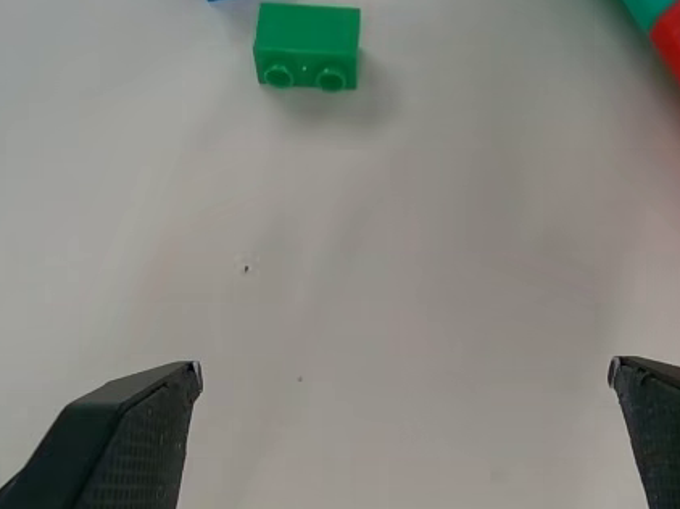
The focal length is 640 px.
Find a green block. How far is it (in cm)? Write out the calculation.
Position in the image: (308, 45)
Opposite edges: (255, 43), (358, 50)
Size in the image = sqrt((358 - 255)**2 + (50 - 43)**2) = 103 px
True size ~ 3.0 cm
Depth = focal length * true size / size in the image = 640 * 3.0 / 103 = 18.6 cm
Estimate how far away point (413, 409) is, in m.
0.17
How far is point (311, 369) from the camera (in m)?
0.18
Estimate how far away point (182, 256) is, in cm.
19.0
